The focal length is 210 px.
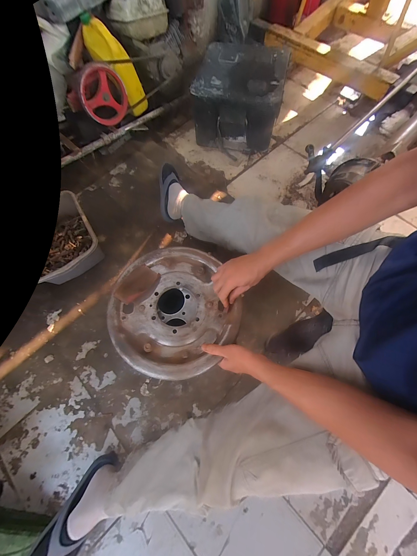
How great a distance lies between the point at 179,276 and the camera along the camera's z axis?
522 mm

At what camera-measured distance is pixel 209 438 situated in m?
0.42

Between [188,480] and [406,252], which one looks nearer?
[406,252]

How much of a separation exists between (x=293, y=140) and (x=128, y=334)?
1141 mm

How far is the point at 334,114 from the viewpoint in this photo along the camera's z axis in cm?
110.6

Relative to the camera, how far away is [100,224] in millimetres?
885

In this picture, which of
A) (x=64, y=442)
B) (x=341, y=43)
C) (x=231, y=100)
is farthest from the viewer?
(x=341, y=43)

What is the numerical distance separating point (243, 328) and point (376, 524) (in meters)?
0.58

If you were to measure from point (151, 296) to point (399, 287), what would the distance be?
45.0cm

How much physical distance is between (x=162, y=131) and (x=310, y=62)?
0.77 metres

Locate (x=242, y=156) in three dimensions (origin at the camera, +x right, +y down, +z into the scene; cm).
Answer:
(16.4, -58.7, 102.3)

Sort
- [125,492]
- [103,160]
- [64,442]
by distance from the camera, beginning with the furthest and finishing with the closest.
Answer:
[103,160]
[64,442]
[125,492]

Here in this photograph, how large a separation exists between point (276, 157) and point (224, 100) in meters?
0.34

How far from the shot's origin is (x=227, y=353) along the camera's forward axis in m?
0.44

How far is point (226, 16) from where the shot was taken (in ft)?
3.33

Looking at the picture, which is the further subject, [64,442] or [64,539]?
[64,442]

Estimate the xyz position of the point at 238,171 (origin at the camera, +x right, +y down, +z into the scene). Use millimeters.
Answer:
(142, -506, 1000)

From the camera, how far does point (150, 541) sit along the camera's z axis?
0.55 meters

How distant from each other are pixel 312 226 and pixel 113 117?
944 millimetres

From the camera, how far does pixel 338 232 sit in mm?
343

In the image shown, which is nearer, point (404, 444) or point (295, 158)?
point (404, 444)

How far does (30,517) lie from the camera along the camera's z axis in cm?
56.9

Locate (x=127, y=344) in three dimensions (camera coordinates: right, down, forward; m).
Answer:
(-0.172, 0.142, 0.450)
